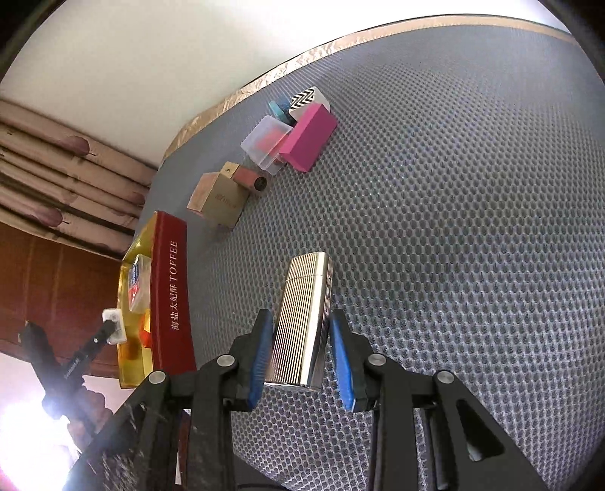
farther from viewpoint the spot at [450, 364] vs the spot at [143, 111]: the spot at [143, 111]
farther from viewpoint the spot at [104, 279] vs the spot at [230, 182]: the spot at [104, 279]
farther from viewpoint the spot at [312, 172] vs the spot at [441, 383]: the spot at [312, 172]
